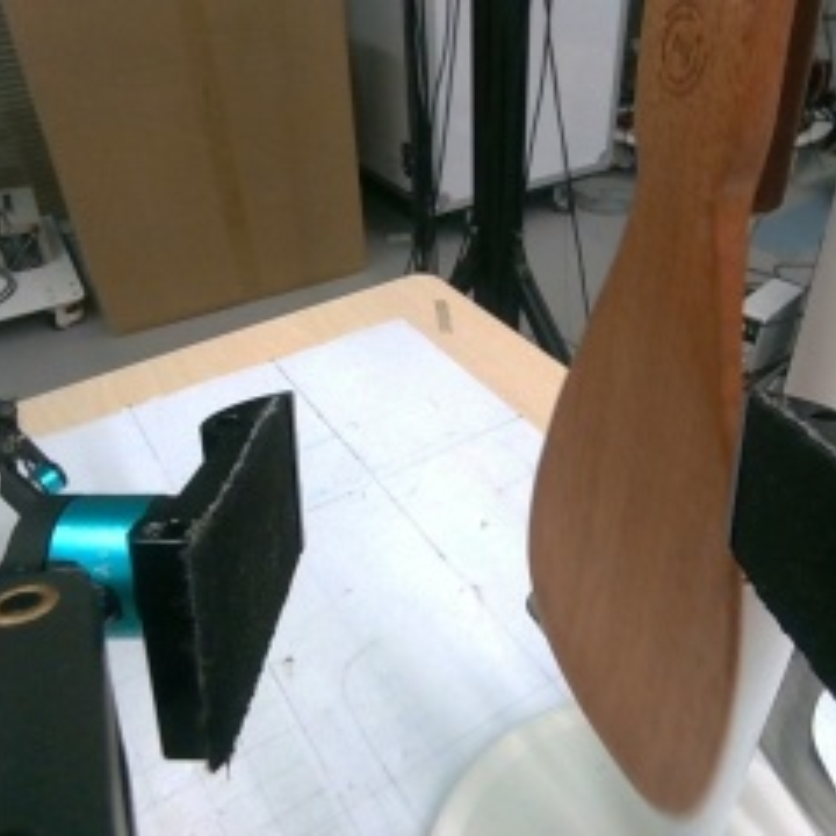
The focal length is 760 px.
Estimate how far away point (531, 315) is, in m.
1.648
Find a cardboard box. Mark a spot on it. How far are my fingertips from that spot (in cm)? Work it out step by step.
Where the fingertips would meet: pixel (500, 460), depth ≈ 11.2 cm
Cardboard box: pixel (189, 92), depth ≈ 176.7 cm
Ahead = object depth - fingertip depth = 176.7 - 11.2 = 165.5 cm
Right of the fingertips ≈ -59.6 cm
Down from the fingertips ≈ -76.6 cm
Straight-line distance = √(ahead² + right² + down²) = √(165.5² + (-59.6)² + (-76.6)²) = 191.9 cm
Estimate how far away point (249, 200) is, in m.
1.969
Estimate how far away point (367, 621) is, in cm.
45.1
